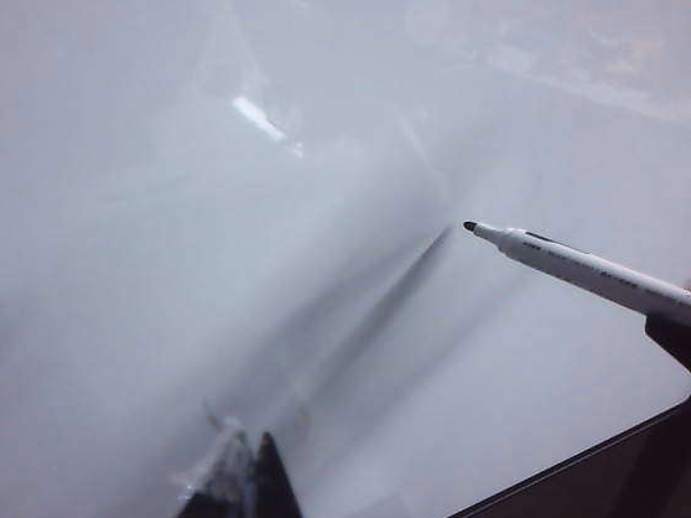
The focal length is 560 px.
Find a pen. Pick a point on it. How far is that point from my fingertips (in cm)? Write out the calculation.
Where the fingertips would meet: at (250, 454), depth ≈ 9.5 cm
Pen: at (580, 269), depth ≈ 23.0 cm
Forward = object depth - fingertip depth = 23.0 - 9.5 = 13.5 cm
Right of the fingertips ≈ 12.1 cm
Down from the fingertips ≈ -2.2 cm
Straight-line distance = sqrt(forward^2 + right^2 + down^2) = sqrt(13.5^2 + 12.1^2 + (-2.2)^2) = 18.3 cm
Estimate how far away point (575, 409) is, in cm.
45.4
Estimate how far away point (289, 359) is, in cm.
30.0
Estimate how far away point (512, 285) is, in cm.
34.4
